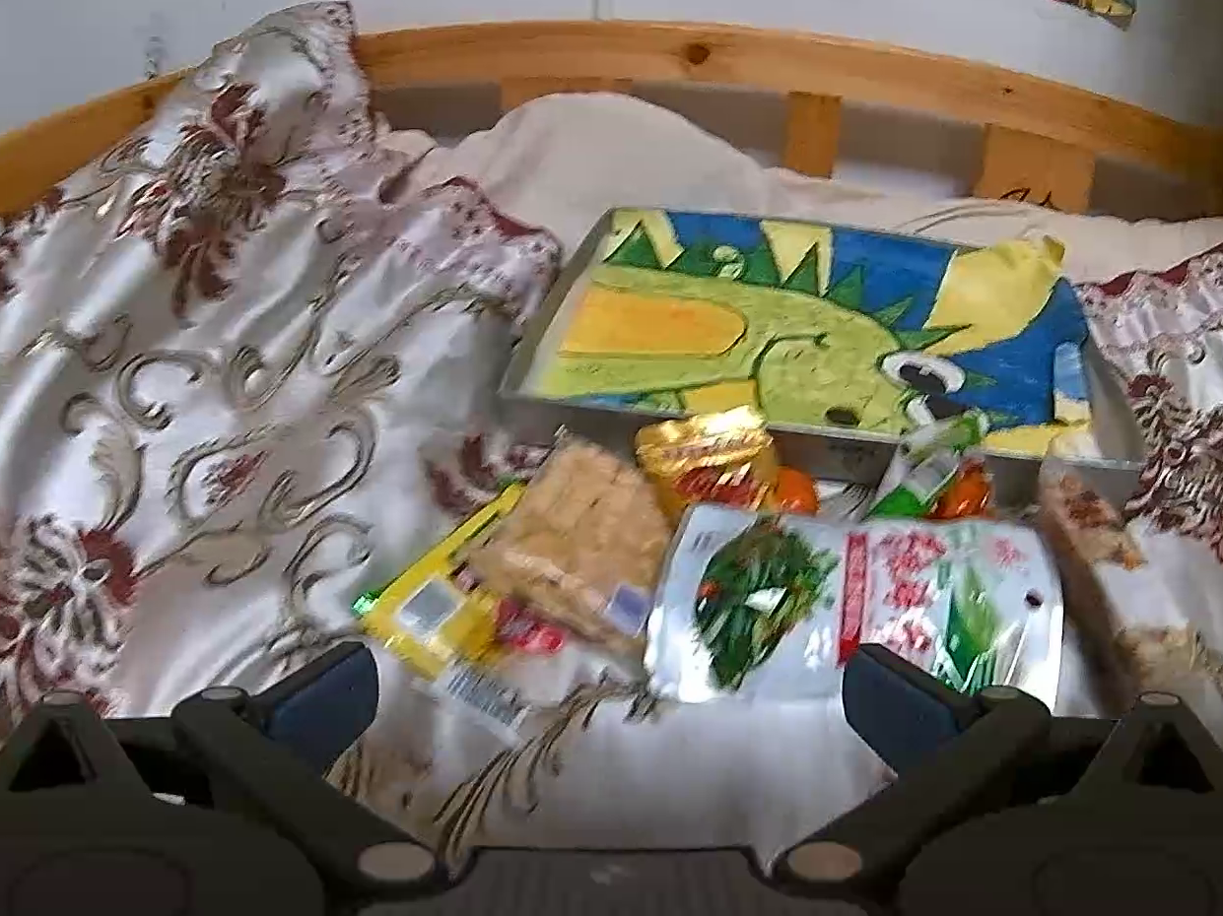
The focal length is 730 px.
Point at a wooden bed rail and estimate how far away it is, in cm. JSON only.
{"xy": [1047, 133], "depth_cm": 52.8}
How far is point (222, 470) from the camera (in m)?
0.34
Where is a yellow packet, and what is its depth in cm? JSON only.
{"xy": [717, 458], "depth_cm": 33.7}
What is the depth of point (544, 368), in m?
0.44
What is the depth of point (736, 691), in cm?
25.6
